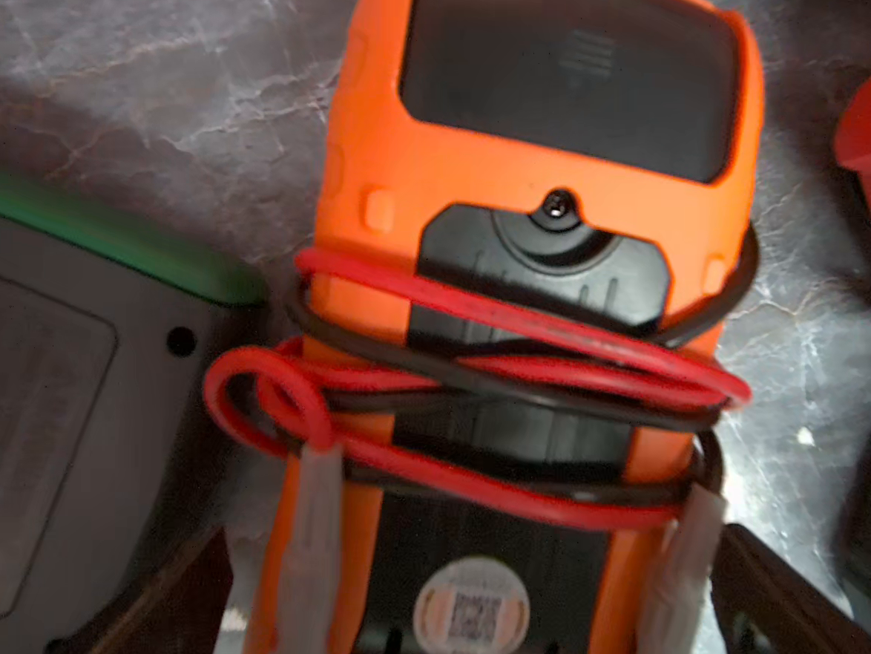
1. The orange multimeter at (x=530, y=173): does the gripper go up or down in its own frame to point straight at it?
up
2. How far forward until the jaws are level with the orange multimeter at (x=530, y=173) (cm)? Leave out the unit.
1.3
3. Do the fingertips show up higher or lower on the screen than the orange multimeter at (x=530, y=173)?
lower
